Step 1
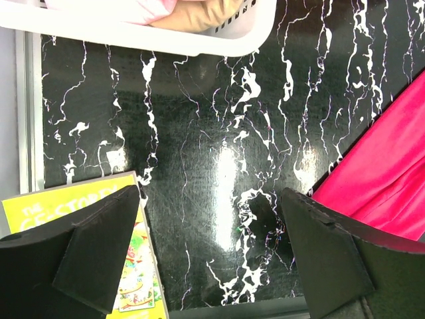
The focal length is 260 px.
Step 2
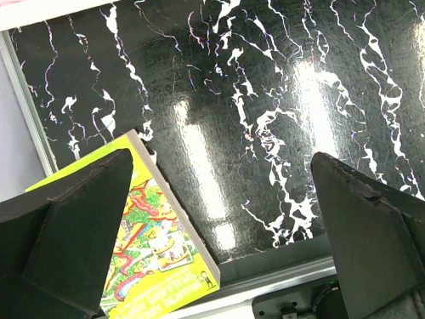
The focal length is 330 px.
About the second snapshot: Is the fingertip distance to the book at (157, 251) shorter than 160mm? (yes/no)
No
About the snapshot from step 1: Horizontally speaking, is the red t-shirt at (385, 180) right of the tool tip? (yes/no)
Yes
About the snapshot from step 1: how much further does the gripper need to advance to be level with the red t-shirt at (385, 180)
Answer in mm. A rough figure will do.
144mm from the fingertips.
